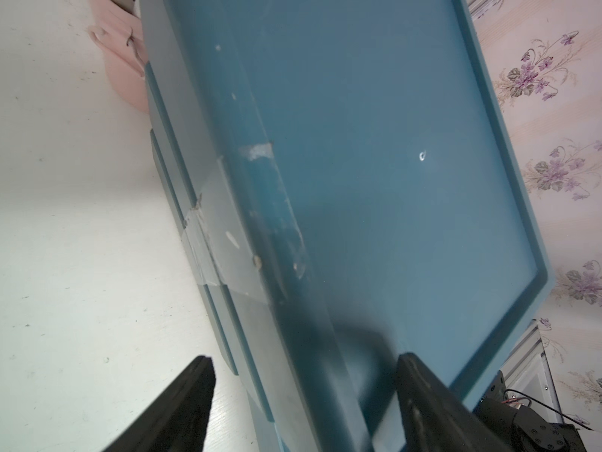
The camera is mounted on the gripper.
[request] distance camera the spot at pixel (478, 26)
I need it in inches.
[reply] 24.4 in
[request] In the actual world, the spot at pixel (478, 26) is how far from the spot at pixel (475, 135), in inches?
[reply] 27.9 in
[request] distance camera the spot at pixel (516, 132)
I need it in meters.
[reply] 0.596 m
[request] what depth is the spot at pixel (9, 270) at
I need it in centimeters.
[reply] 21.0 cm
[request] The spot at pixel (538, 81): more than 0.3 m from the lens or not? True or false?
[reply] True
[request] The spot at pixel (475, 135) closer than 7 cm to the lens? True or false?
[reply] False
